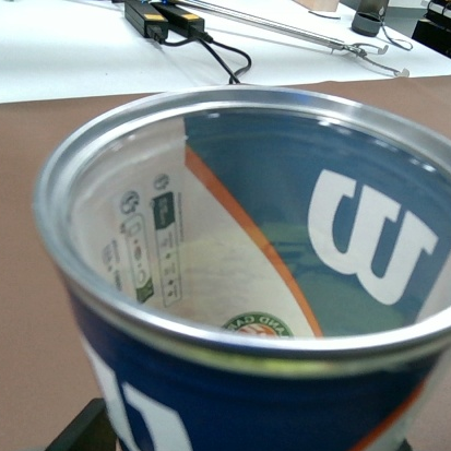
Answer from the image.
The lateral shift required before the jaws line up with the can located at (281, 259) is 1.6 centimetres right.
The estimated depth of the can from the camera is 15.8 centimetres.
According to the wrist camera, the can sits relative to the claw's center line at 6.5 centimetres up.
